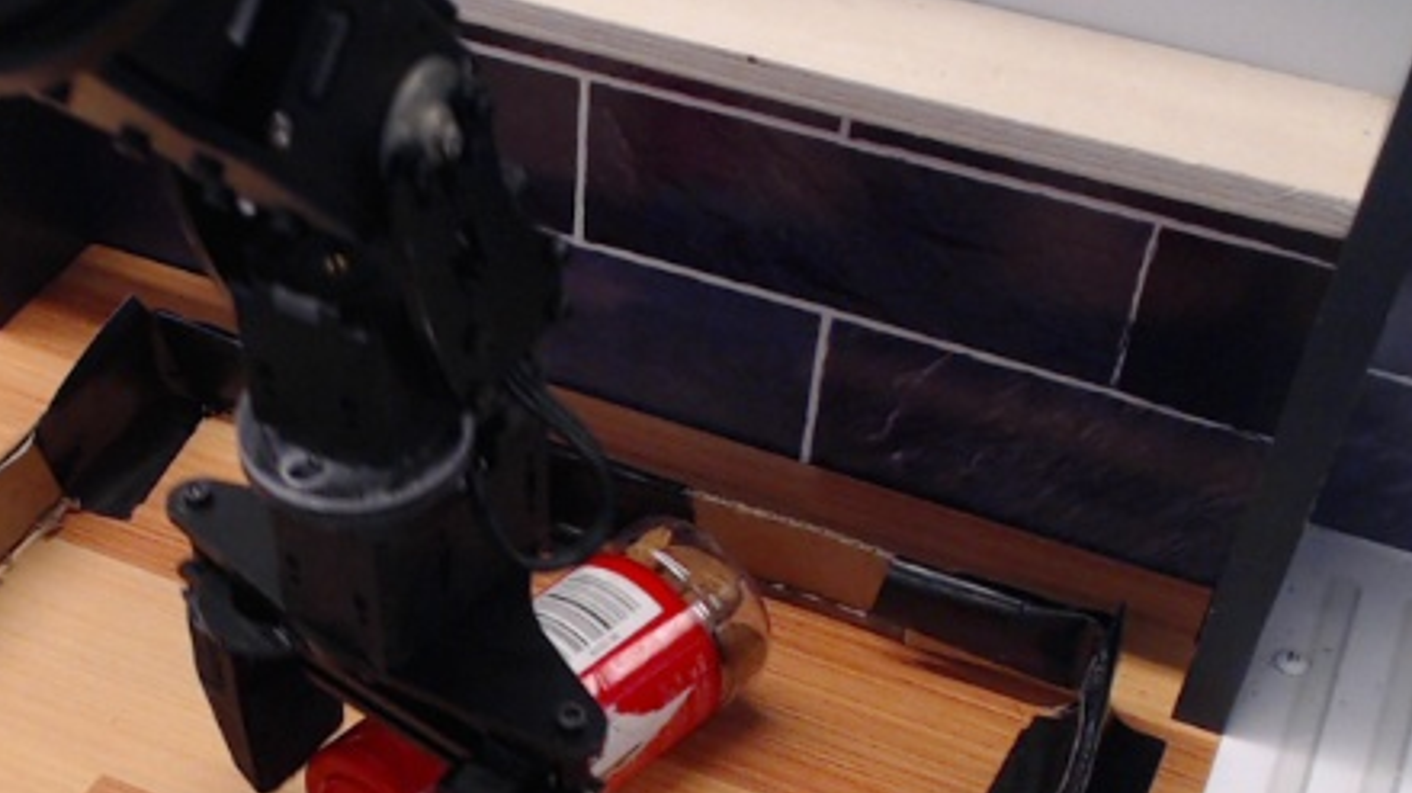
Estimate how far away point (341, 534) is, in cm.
32.8
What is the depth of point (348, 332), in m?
0.293
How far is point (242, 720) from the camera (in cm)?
39.6
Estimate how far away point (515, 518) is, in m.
0.354
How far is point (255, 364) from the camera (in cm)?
31.1
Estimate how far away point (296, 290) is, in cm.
29.5
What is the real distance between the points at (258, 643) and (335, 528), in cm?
6.2
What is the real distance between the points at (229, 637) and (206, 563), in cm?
1.9
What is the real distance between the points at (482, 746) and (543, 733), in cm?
2.4
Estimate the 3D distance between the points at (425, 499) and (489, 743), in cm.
5.5
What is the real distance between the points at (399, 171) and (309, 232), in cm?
4.3
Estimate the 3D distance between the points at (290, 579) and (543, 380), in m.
0.058
